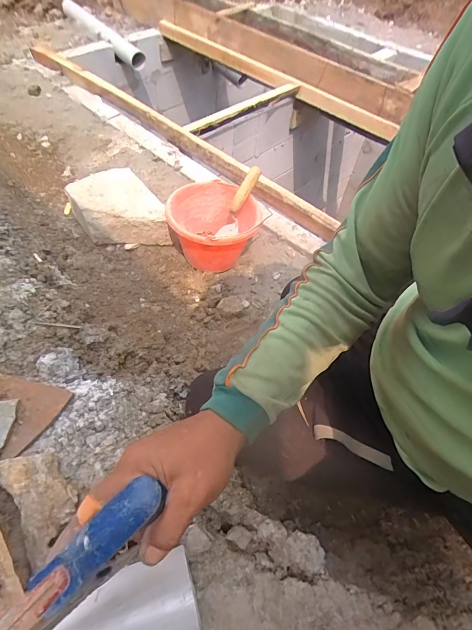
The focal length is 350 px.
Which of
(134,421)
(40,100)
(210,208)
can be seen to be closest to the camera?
(134,421)

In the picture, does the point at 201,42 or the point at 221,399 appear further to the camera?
the point at 201,42

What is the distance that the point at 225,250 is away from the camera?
0.90 metres

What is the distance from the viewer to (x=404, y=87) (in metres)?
1.34

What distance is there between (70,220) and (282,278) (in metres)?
0.66

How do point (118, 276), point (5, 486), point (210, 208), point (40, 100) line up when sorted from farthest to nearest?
1. point (40, 100)
2. point (210, 208)
3. point (118, 276)
4. point (5, 486)

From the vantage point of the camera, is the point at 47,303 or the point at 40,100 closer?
the point at 47,303

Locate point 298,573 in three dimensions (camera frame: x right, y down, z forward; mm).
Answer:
(81, 334, 454)

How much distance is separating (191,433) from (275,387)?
0.291ft

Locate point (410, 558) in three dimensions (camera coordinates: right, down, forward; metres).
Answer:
(0.286, 0.398, 0.575)

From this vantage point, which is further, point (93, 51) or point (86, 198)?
point (93, 51)

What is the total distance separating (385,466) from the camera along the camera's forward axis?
0.46m

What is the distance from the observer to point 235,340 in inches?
34.30

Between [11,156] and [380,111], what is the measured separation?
4.509 ft

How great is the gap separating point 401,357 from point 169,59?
2465mm

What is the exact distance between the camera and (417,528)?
0.65 meters

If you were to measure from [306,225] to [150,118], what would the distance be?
0.74m

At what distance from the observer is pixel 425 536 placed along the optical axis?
63.3 centimetres

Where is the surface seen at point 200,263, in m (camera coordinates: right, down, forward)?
(-0.097, -0.142, 0.965)

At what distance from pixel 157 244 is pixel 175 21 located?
68.43 inches

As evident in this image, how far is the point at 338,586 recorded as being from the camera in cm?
45.1

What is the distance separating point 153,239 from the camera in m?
1.01

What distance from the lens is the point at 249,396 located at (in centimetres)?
31.6
